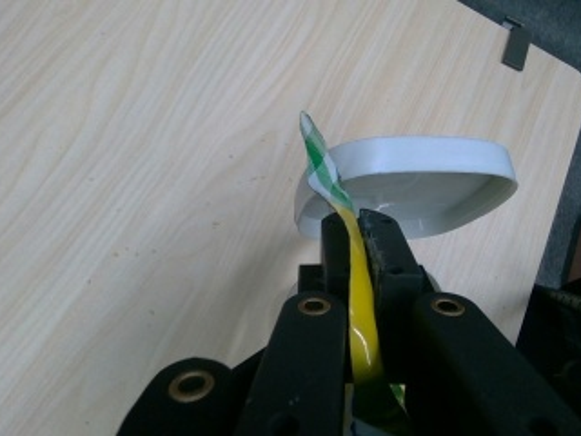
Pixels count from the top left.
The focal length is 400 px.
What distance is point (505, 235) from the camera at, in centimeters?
Approximately 30.6 centimeters.

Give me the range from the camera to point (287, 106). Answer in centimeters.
Estimated at 31.5 centimeters.

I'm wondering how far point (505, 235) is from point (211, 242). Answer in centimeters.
Just about 23.0 centimeters.

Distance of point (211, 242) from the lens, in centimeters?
It's about 28.0 centimeters away.

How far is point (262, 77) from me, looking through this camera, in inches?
Around 12.5 inches.

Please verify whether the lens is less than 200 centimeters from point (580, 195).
yes

